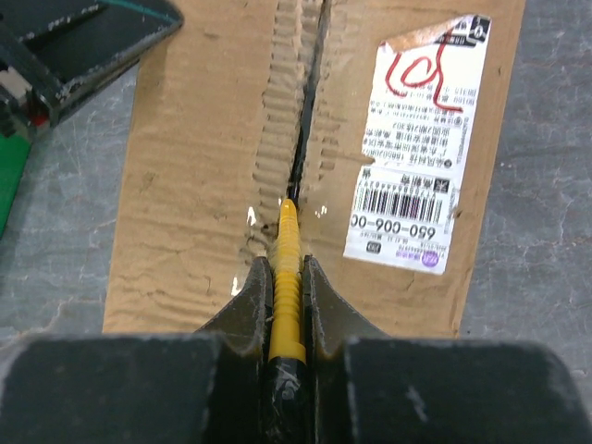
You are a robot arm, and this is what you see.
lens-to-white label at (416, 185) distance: 0.177 m.
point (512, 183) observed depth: 0.349 m.
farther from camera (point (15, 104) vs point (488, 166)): Point (488, 166).
